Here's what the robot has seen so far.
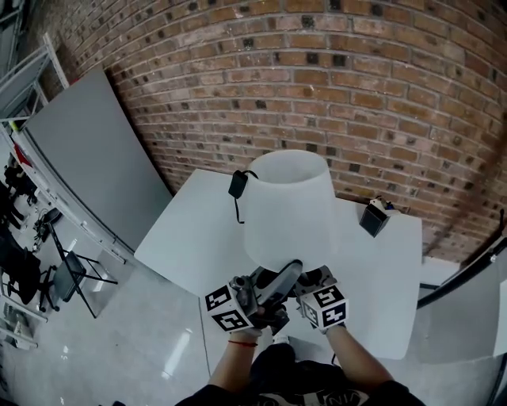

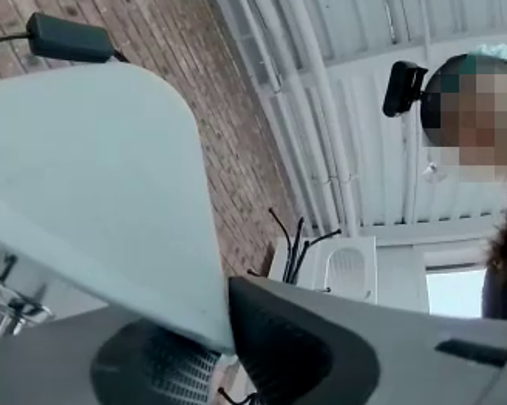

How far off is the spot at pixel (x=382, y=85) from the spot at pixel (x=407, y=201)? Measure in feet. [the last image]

4.1 feet

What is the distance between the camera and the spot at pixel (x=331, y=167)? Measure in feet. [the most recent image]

5.8 feet

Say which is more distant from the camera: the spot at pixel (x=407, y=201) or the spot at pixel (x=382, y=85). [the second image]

The spot at pixel (x=407, y=201)

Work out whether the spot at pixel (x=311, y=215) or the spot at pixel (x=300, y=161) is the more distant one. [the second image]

The spot at pixel (x=311, y=215)

